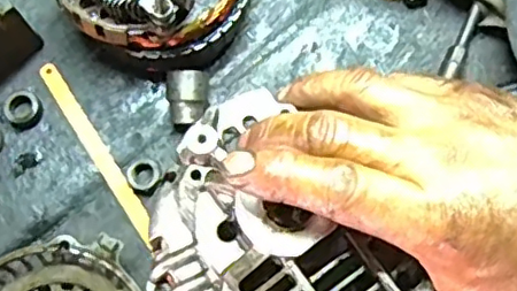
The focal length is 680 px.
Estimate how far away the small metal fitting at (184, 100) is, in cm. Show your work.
Opposite edges: (182, 69), (182, 131)
Physical size ~ 4.6 cm
Size in pixels = 131 - 69 = 62 px
Depth = focal length * physical size / size in pixels = 680 * 4.6 / 62 = 50.5 cm
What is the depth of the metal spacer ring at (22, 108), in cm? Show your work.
Opposite edges: (22, 90), (22, 131)
Physical size ~ 3.0 cm
Size in pixels = 131 - 90 = 41 px
Depth = focal length * physical size / size in pixels = 680 * 3.0 / 41 = 49.8 cm
